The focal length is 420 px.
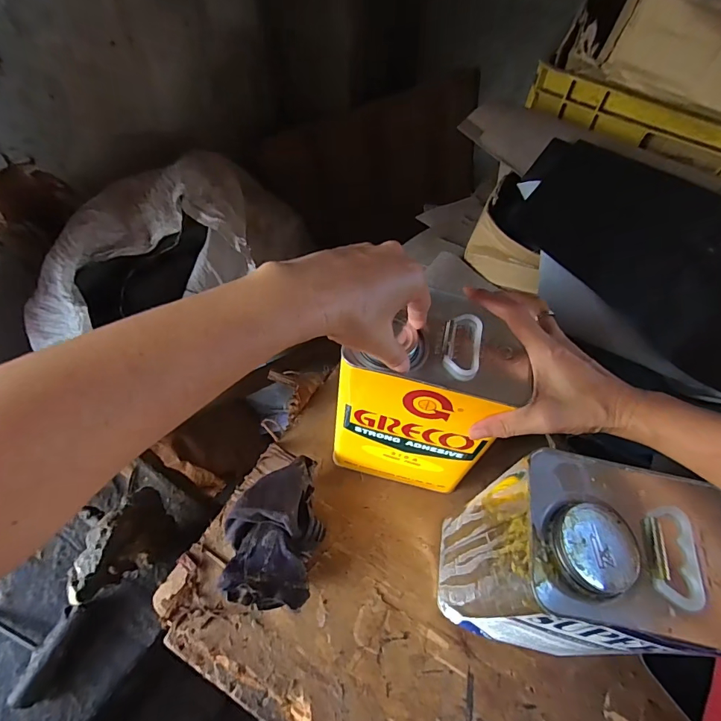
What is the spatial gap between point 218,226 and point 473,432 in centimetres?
55.0

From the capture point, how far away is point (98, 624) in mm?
474

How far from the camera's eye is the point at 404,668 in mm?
413

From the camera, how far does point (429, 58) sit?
3.265 ft

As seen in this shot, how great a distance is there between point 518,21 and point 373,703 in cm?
121.1

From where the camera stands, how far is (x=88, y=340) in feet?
0.565

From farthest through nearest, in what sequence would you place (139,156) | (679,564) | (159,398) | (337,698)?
1. (139,156)
2. (337,698)
3. (679,564)
4. (159,398)

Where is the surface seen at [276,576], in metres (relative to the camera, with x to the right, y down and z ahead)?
(-0.078, 0.203, 0.400)

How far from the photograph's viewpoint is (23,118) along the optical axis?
635 millimetres

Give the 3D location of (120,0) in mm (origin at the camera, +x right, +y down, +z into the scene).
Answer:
(-381, -574, 675)

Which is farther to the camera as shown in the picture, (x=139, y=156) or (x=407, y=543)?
(x=139, y=156)

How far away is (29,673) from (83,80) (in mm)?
813

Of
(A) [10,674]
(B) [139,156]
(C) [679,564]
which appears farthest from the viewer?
(B) [139,156]

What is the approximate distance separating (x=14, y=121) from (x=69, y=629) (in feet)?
2.248

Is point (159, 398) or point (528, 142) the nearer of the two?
point (159, 398)

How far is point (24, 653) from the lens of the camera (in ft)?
1.493

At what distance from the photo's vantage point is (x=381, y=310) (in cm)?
25.5

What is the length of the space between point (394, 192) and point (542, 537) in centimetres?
100.2

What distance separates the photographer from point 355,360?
0.341m

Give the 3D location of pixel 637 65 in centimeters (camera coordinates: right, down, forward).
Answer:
(35.0, -37.2, 51.4)

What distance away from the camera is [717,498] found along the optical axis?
0.305m

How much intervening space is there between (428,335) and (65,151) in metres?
0.723

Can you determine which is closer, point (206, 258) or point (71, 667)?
point (71, 667)
